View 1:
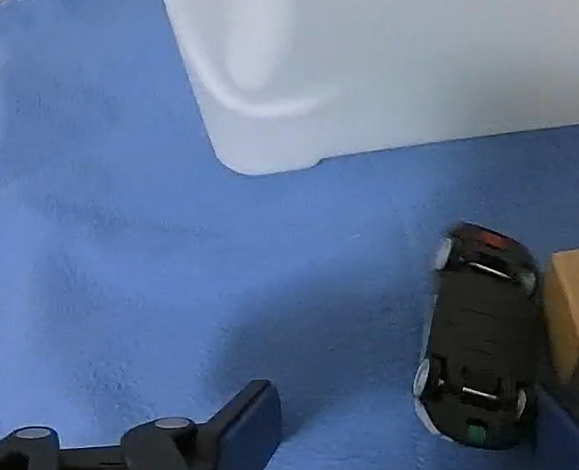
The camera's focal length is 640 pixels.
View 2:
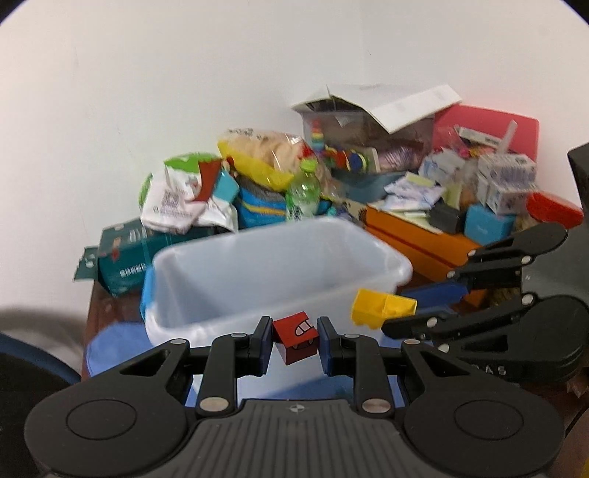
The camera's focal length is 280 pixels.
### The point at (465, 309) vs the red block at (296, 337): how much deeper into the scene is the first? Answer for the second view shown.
~27.8 cm

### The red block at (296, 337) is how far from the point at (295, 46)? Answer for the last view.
~83.4 cm

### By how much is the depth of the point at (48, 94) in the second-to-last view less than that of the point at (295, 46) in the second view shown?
34.7 cm

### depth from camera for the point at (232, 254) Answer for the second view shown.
~37.1 cm

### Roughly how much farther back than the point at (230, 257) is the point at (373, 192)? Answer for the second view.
~29.7 cm

